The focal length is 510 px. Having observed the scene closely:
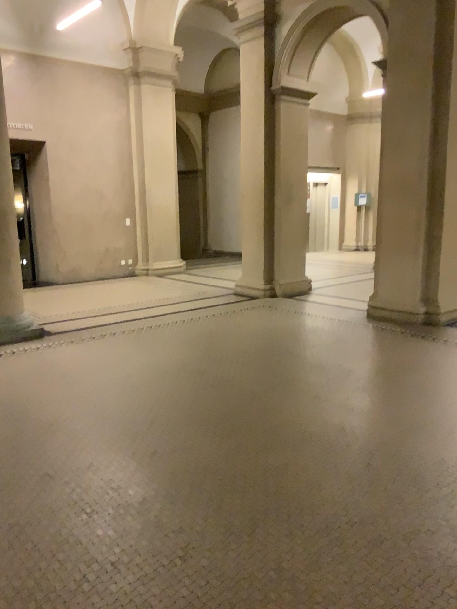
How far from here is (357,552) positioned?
2.11 metres

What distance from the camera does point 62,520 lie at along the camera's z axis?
2.32 m

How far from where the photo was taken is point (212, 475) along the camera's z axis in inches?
106

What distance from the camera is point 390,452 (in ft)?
9.57

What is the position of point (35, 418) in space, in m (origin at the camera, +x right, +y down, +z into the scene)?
(-1.30, 0.82, 3.43)

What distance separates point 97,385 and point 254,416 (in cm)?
137

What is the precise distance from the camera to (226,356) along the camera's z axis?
4758 mm

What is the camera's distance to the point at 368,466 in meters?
2.76

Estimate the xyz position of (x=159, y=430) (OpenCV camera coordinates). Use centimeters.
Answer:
(-44, 85, 325)

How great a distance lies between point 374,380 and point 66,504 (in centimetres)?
255

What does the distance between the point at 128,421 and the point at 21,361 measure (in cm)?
175

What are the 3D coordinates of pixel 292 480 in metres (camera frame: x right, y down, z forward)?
(0.34, 0.95, 2.64)

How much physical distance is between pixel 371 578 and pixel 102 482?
1387 mm

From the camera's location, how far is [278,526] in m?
2.28

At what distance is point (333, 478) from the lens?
2.65 metres

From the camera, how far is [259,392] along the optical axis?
388 centimetres

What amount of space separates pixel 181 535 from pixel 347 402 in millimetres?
1804
